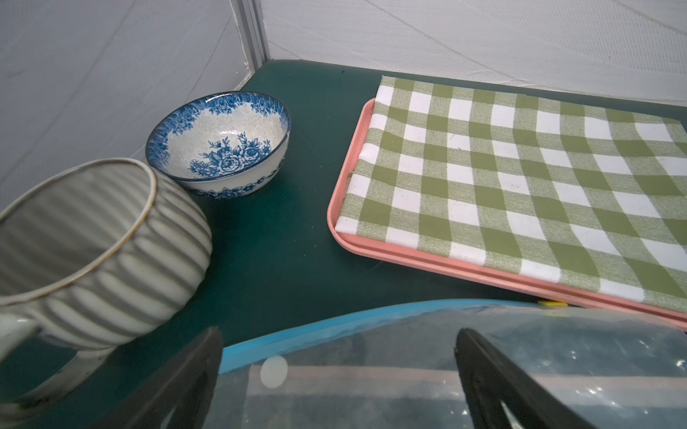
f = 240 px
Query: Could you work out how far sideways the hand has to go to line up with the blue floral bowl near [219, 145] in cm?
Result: 12.5 cm to the left, more or less.
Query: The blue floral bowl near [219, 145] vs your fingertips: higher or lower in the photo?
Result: In the photo, the blue floral bowl near [219, 145] appears higher than the fingertips.
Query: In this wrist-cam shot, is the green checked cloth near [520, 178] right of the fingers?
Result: Yes
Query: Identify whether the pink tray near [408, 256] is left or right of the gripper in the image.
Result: Looks like right.
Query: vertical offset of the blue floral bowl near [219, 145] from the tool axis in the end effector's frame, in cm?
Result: Go 2.9 cm up.
